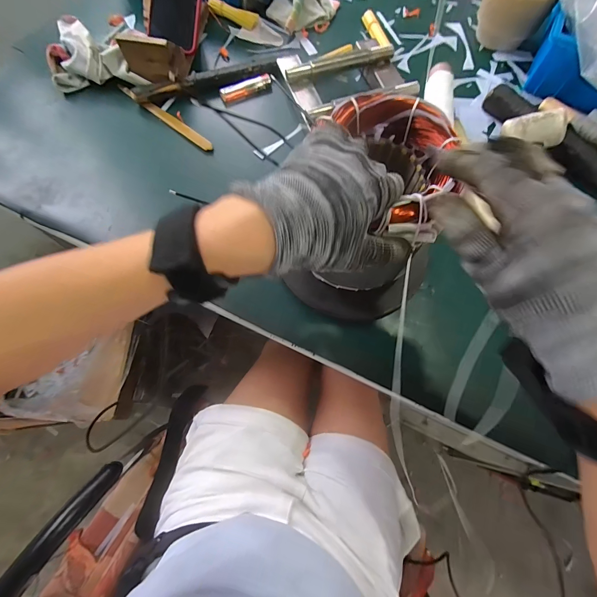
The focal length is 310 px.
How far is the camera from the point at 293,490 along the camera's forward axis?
1.444ft

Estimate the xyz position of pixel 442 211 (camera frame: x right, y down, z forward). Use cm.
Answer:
(9.2, -5.6, 19.9)

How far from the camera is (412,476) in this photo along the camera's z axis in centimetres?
96.1

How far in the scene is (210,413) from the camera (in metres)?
0.519

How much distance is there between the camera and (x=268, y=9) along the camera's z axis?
570 mm

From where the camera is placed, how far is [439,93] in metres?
0.448

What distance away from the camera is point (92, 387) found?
73.6 centimetres

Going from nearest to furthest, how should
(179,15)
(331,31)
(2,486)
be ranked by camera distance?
1. (179,15)
2. (331,31)
3. (2,486)

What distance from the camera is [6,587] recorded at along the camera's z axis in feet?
1.157

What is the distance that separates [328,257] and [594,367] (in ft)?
0.502

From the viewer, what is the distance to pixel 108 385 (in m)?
0.709

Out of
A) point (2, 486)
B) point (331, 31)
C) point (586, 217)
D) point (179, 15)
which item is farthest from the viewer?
point (2, 486)

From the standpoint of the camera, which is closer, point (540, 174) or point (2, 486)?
point (540, 174)

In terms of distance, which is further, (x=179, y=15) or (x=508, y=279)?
(x=179, y=15)

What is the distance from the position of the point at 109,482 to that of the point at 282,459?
0.244m

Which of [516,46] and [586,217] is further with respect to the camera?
[516,46]

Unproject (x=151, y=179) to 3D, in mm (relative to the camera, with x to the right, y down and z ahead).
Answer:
(-247, -199, 522)

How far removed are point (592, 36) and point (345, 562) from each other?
737 mm

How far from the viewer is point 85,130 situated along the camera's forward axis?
0.499 metres

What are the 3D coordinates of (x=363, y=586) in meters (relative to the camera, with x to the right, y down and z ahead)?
(0.079, 0.351, 0.380)

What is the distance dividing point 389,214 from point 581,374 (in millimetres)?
152

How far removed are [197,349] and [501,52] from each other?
1.072 metres

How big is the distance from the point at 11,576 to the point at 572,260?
2.011 feet
